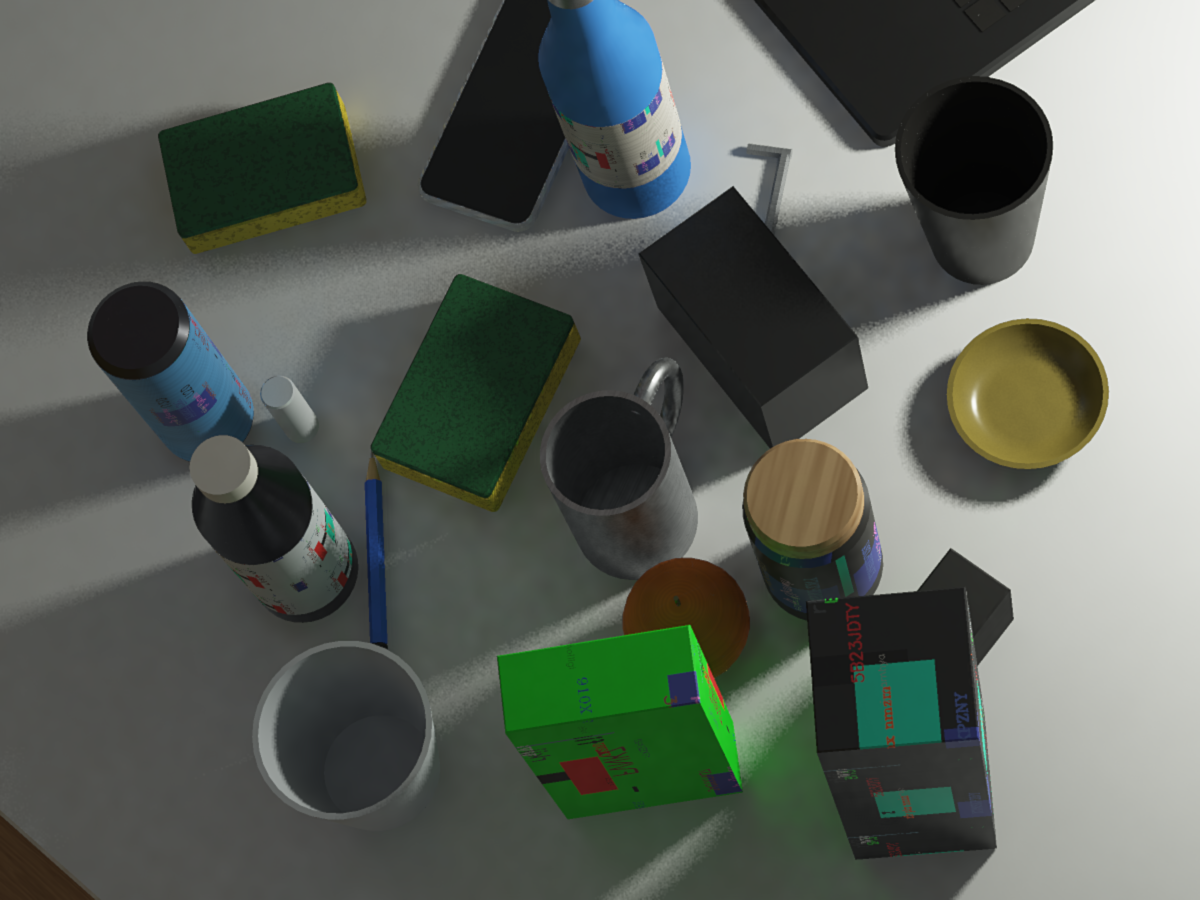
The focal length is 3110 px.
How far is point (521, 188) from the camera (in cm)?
169.1
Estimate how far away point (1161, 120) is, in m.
1.655
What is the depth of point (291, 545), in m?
1.537
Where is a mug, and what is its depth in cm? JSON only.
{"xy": [618, 469], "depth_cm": 163.2}
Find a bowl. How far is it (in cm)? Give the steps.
Pixel: (1028, 393)
Opposite edges: (947, 393), (1108, 393)
Span in the image = 1108 − 947 = 161 px
Actual span ≈ 8.2 cm
Distance = focal length × actual span ÷ span in the image = 3110 × 8.2 ÷ 161 = 158.4 cm
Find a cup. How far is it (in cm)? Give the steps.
Pixel: (348, 737)
Opposite edges: (257, 709), (438, 754)
Span in the image = √((438 − 257)² + (754 − 709)²) = 187 px
Actual span ≈ 9.2 cm
Distance = focal length × actual span ÷ span in the image = 3110 × 9.2 ÷ 187 = 153.0 cm
